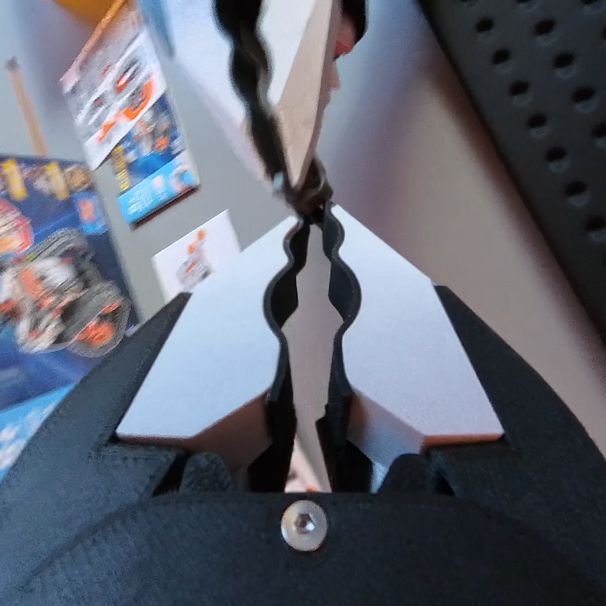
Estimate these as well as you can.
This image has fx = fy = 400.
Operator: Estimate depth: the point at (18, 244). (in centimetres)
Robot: 41.0 centimetres
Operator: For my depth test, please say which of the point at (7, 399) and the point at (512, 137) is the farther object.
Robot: The point at (7, 399)
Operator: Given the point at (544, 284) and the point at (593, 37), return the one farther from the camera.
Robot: The point at (544, 284)
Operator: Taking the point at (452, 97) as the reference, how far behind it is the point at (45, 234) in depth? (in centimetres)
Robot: 19.0 centimetres
